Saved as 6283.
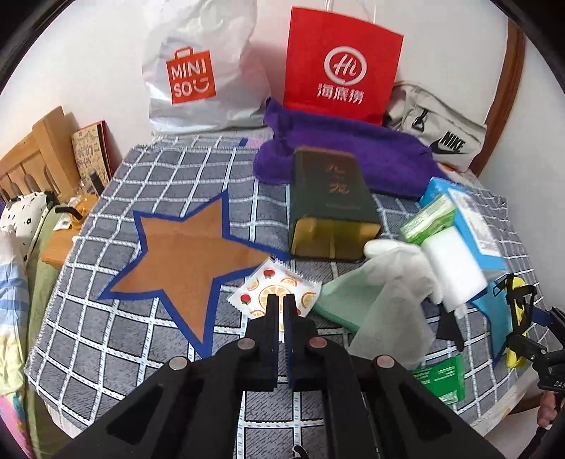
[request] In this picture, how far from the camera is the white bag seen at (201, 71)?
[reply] 244 mm.
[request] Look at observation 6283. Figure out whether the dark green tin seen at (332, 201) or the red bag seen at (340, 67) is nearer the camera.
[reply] The dark green tin.
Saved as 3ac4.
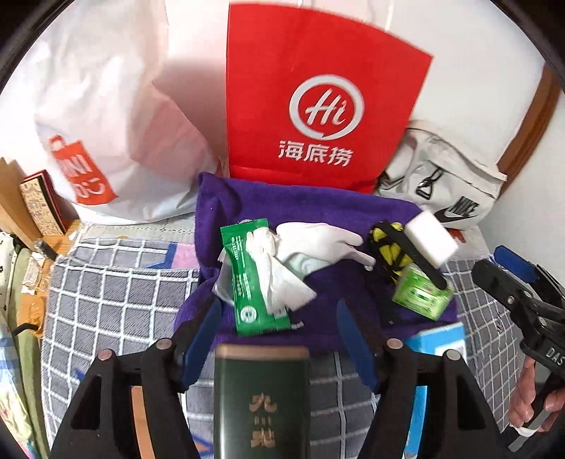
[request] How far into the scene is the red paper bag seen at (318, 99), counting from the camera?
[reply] 194 mm.
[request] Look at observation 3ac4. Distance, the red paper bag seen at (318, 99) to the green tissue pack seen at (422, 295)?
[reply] 262 mm.
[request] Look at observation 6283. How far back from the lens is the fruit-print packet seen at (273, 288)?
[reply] 190 mm.
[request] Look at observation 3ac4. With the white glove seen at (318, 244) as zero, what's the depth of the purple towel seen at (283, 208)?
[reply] 83 mm.
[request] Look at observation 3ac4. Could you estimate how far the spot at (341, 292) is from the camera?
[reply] 256 mm.
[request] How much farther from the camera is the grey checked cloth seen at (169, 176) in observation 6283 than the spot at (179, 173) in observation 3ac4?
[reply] 53 mm.
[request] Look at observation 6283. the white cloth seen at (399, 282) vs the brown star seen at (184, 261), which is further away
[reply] The brown star.
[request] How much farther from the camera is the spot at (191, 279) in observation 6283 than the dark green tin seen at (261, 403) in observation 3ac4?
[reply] 55 mm.
